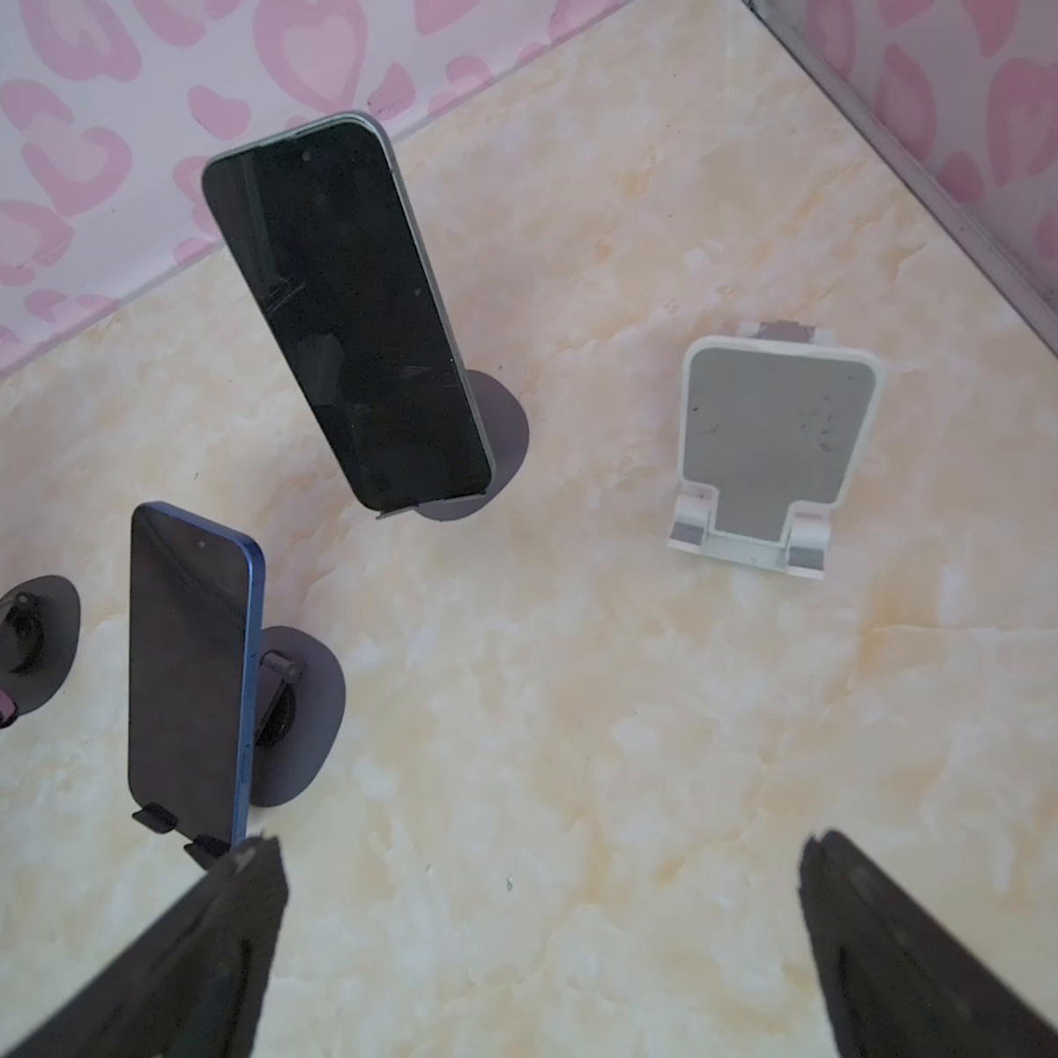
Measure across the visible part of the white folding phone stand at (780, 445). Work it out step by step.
Actual size ~ 6.5 cm
Edges: (681, 424), (856, 462)
Apparent size = sqrt((856 - 681)**2 + (462 - 424)**2) = 179 px
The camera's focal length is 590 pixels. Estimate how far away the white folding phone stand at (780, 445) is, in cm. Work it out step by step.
Depth = focal length * actual size / apparent size = 590 * 6.5 / 179 = 21.4 cm
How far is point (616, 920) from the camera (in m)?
0.25
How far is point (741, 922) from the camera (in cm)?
23.6
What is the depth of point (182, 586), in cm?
25.3
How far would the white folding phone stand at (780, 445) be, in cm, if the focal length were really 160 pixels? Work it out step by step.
Depth = focal length * actual size / apparent size = 160 * 6.5 / 179 = 5.8 cm
